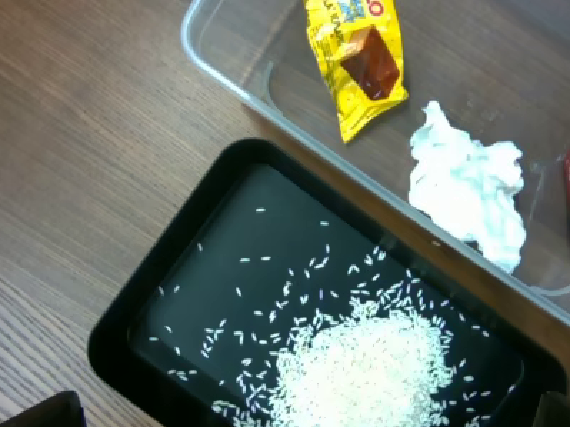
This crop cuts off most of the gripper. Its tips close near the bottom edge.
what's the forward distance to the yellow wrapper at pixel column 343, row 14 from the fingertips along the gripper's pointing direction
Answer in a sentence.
The forward distance from the fingertips along the gripper's pointing direction to the yellow wrapper is 9.2 inches.
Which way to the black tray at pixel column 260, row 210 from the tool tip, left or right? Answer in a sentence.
From the hand's current position, the black tray is to the left.
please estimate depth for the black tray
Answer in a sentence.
Looking through the camera, the black tray is about 13.0 inches away.
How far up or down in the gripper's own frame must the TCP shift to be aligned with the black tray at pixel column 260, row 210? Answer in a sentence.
The gripper's vertical error to the black tray at pixel column 260, row 210, expressed in its own frame, is 1.8 inches down.
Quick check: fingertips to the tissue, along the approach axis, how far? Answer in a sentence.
Measured along the approach axis, the fingertips are short of the tissue by 8.5 inches.
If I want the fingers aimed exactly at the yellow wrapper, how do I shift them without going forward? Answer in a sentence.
In the wrist camera view, aligning the jaws with the yellow wrapper takes a move of 0.7 inches right and 3.1 inches up.
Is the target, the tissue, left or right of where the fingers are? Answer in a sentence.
To reach the tissue, the hand has to go right.
